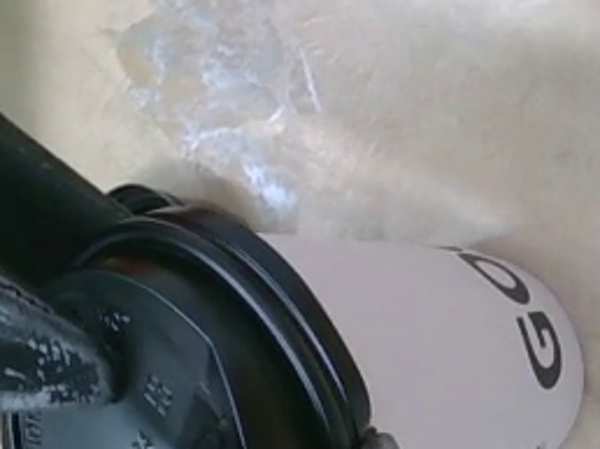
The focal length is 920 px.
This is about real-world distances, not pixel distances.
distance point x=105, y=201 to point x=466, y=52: 109 mm
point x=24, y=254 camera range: 178 mm
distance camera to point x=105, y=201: 182 mm
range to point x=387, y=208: 262 mm
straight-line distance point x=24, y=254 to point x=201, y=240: 50 mm
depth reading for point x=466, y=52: 243 mm
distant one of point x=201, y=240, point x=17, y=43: point x=17, y=43
